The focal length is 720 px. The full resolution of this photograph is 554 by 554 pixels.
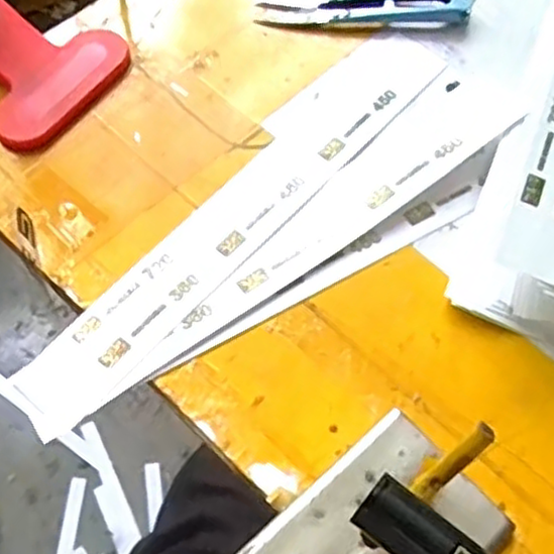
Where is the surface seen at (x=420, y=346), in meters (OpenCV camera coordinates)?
(0.055, 0.027, 0.280)

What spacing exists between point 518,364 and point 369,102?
136 mm

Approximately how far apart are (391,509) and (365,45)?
0.775 feet

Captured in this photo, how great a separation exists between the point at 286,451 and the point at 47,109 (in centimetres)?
18.4

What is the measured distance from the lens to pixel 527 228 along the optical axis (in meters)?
0.272

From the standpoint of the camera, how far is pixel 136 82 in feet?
1.095

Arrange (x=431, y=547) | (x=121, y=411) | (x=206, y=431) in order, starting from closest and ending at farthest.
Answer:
(x=431, y=547)
(x=206, y=431)
(x=121, y=411)

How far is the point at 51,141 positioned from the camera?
316 mm

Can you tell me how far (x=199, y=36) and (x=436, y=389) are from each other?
7.86 inches

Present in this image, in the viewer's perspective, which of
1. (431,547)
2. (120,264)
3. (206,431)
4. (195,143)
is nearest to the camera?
(431,547)

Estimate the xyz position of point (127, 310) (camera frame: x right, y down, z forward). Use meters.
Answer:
(-0.058, 0.013, 0.279)

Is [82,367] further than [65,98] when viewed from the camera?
No

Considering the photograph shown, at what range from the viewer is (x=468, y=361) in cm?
27.8

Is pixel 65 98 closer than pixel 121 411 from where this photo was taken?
Yes

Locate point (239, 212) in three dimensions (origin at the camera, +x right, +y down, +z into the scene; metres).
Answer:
(-0.016, -0.027, 0.302)

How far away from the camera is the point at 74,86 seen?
32.7 cm

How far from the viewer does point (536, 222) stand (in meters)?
0.273

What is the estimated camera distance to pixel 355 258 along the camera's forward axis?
29.5 centimetres

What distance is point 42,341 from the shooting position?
1.033 meters

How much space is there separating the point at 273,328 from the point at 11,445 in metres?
0.789

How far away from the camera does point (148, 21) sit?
353 mm

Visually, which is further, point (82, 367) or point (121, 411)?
point (121, 411)

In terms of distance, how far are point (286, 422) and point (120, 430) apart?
767 millimetres
